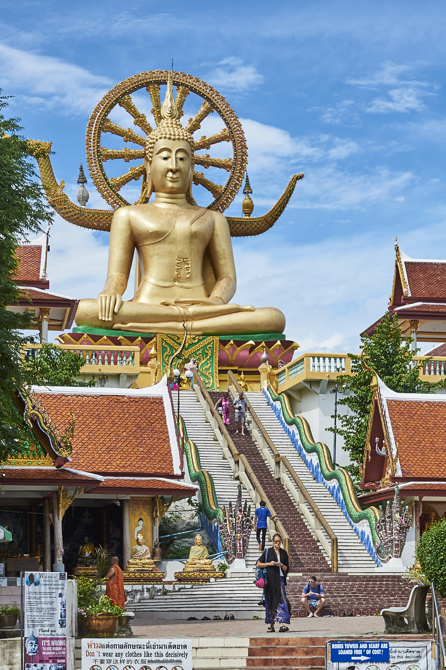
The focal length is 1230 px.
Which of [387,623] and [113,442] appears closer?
[387,623]

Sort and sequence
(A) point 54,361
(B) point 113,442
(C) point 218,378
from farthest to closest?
(C) point 218,378 > (A) point 54,361 > (B) point 113,442

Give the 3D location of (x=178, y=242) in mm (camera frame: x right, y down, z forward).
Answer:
(-1491, -3117, 41800)

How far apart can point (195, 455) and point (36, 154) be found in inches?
426

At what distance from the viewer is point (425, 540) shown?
16532 millimetres

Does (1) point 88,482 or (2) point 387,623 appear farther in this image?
(1) point 88,482

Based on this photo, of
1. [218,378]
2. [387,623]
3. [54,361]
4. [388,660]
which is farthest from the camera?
[218,378]

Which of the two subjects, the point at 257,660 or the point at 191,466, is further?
the point at 191,466

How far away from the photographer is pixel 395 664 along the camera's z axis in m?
13.4

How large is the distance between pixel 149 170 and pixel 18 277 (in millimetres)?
6134

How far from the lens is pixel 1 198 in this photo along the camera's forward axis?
62.8ft

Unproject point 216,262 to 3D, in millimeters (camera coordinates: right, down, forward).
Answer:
(-209, -2504, 42586)

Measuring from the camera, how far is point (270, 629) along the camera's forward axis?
17455 millimetres

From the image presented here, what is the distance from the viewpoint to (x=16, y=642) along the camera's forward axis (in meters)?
14.1

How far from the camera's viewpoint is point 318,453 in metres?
30.6

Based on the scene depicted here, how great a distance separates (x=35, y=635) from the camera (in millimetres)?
13869

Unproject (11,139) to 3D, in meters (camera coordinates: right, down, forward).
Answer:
(-3.32, -3.06, 19.47)

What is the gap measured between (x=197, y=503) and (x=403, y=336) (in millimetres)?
16711

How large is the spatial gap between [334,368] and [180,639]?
23065 mm

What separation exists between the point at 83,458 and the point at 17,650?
1226cm

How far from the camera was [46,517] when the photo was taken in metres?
24.2

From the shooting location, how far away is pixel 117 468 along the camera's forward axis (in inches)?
1017

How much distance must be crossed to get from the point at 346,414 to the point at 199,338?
5773 millimetres
